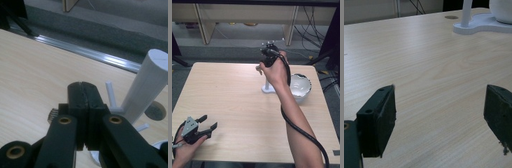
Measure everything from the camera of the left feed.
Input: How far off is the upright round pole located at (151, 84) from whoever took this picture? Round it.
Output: Approximately 10 cm.
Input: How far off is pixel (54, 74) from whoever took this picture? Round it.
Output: Approximately 41 cm.
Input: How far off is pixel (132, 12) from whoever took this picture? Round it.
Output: Approximately 148 cm.
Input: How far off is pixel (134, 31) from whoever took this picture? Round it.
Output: Approximately 134 cm.
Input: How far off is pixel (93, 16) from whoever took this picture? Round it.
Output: Approximately 144 cm.
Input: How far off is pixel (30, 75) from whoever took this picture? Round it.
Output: Approximately 41 cm.
